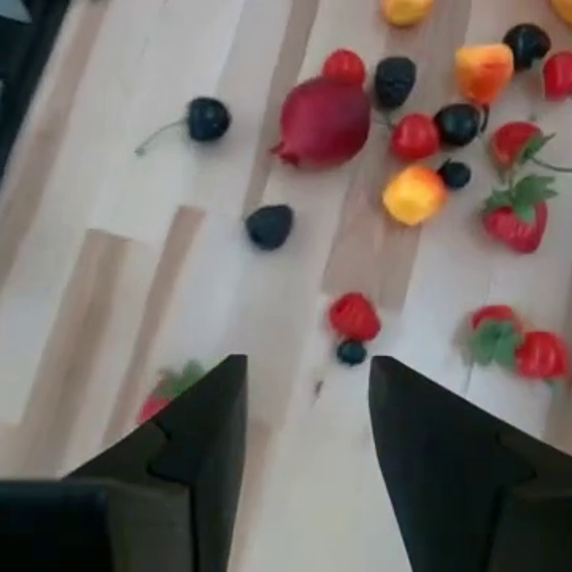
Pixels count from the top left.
<question>Plotting raw top-origin pixel (x, y) centers on a standard y-up chart, which point sits nearer the chart's top, the red strawberry at (353, 320) or the blueberry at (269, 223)?</question>
<answer>the red strawberry</answer>
<question>Reading the picture downward from its upper edge, which comes last, the red strawberry at (353, 320) or the blueberry?</question>
<answer>the red strawberry</answer>
